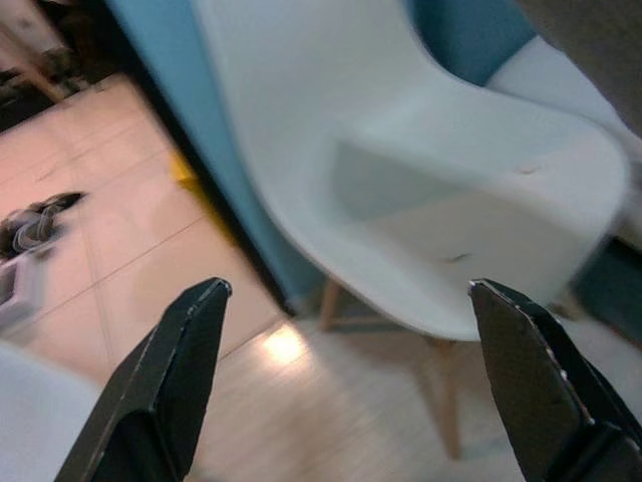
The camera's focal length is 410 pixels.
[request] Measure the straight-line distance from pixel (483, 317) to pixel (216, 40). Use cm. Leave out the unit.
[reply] 54.3
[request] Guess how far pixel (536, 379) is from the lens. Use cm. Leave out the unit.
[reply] 8.0
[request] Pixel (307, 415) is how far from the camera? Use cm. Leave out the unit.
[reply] 84.8
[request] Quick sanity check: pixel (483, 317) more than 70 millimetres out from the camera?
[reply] Yes.
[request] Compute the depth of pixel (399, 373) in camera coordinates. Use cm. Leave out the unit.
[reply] 85.9
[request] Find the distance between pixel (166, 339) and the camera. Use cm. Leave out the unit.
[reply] 7.9
